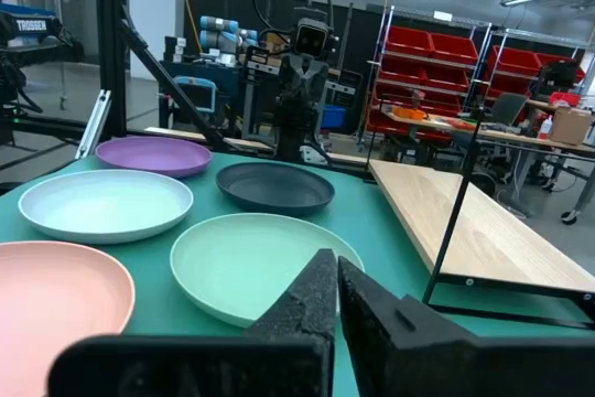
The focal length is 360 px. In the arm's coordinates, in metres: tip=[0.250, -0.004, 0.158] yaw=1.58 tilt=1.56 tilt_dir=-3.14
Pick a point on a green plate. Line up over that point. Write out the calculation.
Green plate: pixel (241, 254)
Spot straight below the gripper: below the image
Error right in the image ≈ -0.050 m
Error up in the image ≈ 0.254 m
Image right, in the arm's axes = (cos(yaw), sin(yaw)) = (cos(1.58), sin(1.58)) = (-0.009, 1.000)
Image up, in the arm's axes = (-sin(yaw), cos(yaw)) = (-1.000, -0.009)
Move = error right × image right + error up × image up = -0.050 × (-0.009, 1.000) + 0.254 × (-1.000, -0.009) = (-0.254, -0.052) m
Goal = tip + move = (0.250, -0.004) + (-0.254, -0.052) = (-0.004, -0.056) m
Distance to move = √((-0.254)² + (-0.052)²) = 0.259 m
Lined up already (within 0.02 m)? 0.259 ≥ 0.02, so no
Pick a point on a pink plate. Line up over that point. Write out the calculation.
Pink plate: pixel (38, 293)
Spot straight below the gripper: below the image
Error right in the image ≈ -0.209 m
Error up in the image ≈ 0.154 m
Image right, in the arm's axes = (cos(yaw), sin(yaw)) = (cos(1.58), sin(1.58)) = (-0.009, 1.000)
Image up, in the arm's axes = (-sin(yaw), cos(yaw)) = (-1.000, -0.009)
Move = error right × image right + error up × image up = -0.209 × (-0.009, 1.000) + 0.154 × (-1.000, -0.009) = (-0.152, -0.210) m
Goal = tip + move = (0.250, -0.004) + (-0.152, -0.210) = (0.098, -0.214) m
Distance to move = √((-0.152)² + (-0.210)²) = 0.259 m
Lined up already (within 0.02 m)? 0.259 ≥ 0.02, so no
